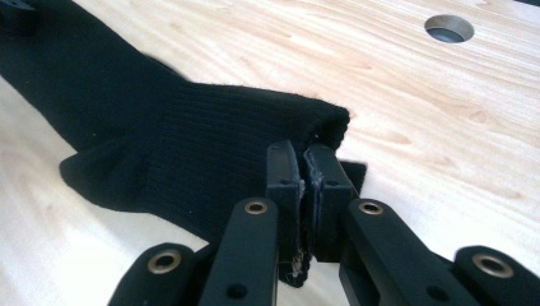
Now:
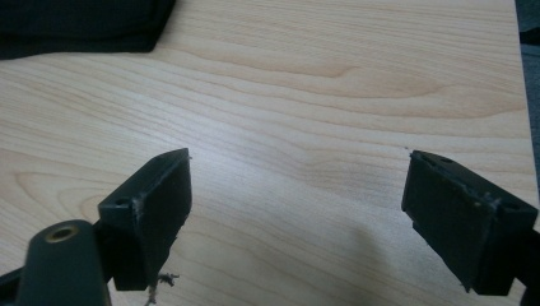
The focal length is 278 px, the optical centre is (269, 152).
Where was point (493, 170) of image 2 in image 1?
out of view
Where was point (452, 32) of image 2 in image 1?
out of view
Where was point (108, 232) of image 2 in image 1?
on the gripper
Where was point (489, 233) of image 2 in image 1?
on the gripper
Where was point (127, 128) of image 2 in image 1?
out of view
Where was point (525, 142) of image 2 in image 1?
out of view
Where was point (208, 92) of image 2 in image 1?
out of view
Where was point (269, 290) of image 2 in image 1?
out of view
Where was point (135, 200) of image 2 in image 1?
on the gripper
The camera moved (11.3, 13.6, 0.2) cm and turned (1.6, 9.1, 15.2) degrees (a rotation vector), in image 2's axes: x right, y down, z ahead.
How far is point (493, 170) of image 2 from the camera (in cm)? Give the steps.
Same point in image 1: out of view, so can't triangulate
Depth by eye ≈ 13.0 cm
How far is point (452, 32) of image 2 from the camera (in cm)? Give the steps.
Same point in image 1: out of view, so can't triangulate
Depth by eye ≈ 18.2 cm
